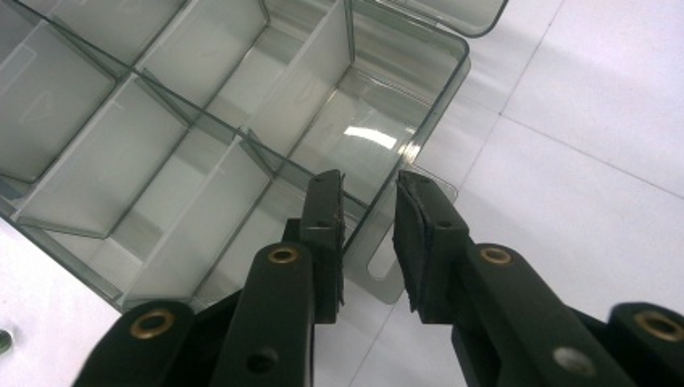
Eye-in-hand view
### the depth at point <100, 131>?
[A] 227mm
[B] 65mm
[C] 121mm
C

### Which is closest to the camera between point <673, 287> and point <642, 73>?
[A] point <673, 287>
[B] point <642, 73>
A

### I need to know which of point <137, 276> and point <591, 113> is farther from the camera.
[A] point <137, 276>
[B] point <591, 113>
B

### From where this photo was taken, how far away is point <450, 44>?
[A] 11mm
[B] 24mm
[C] 52mm
[D] 111mm
D

### distance from camera to point <465, 136>?
[A] 149mm
[B] 100mm
[C] 67mm
[D] 45mm
A

### What distance separates point <591, 113> from point <642, 73>?
[A] 15mm
[B] 8mm
[C] 4mm
[D] 30mm
D

